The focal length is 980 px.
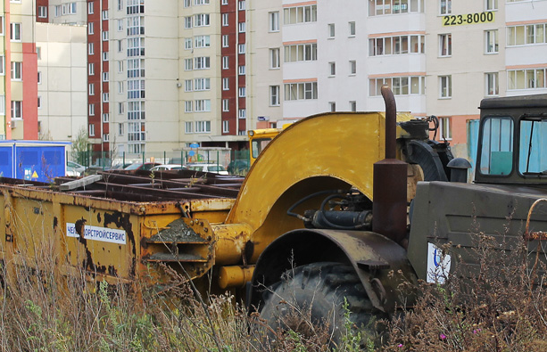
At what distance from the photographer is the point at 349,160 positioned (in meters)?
8.33

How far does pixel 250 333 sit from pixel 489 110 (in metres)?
2.59

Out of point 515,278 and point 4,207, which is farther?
point 4,207

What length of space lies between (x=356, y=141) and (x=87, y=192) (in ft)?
14.4

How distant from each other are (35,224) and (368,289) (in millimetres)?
5454

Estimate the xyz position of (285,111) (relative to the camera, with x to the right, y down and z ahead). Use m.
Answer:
(0.87, -4.38, 67.30)

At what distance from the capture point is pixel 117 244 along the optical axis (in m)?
9.77

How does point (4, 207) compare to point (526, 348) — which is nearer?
point (526, 348)

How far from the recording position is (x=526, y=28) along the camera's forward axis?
2158 inches

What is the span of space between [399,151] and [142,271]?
2.79 meters

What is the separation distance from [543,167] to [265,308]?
97.3 inches

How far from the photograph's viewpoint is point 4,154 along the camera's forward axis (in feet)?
158

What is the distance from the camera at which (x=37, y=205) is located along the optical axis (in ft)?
37.4

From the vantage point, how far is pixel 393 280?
23.7 ft

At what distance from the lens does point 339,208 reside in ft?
29.6

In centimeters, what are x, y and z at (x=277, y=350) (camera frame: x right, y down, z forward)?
(3, 112, 632)

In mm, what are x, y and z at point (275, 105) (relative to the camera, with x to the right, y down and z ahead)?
(149, -5003, 70063)

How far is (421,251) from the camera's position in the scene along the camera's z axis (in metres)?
7.16

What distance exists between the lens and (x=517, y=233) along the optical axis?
6.39 metres

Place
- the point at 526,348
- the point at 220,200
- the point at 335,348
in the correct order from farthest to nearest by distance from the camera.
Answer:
the point at 220,200 → the point at 335,348 → the point at 526,348

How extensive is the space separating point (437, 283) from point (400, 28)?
55.0 m

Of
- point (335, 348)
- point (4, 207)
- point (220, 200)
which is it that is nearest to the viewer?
point (335, 348)

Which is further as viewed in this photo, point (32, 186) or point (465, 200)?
point (32, 186)
